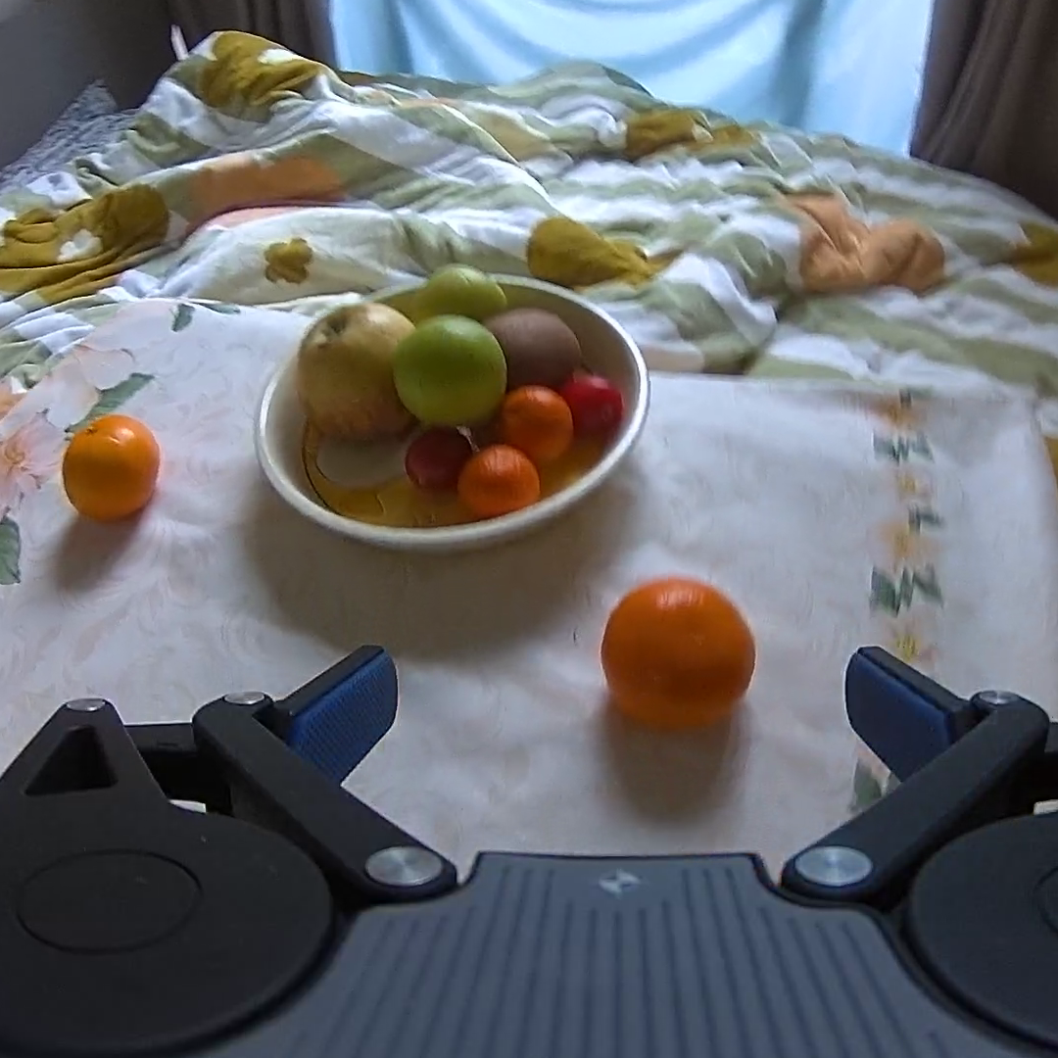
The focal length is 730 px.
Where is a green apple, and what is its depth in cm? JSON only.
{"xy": [450, 367], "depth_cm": 31.2}
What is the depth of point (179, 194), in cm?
87.5
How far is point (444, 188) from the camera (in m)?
0.913
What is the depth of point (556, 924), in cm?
5.0
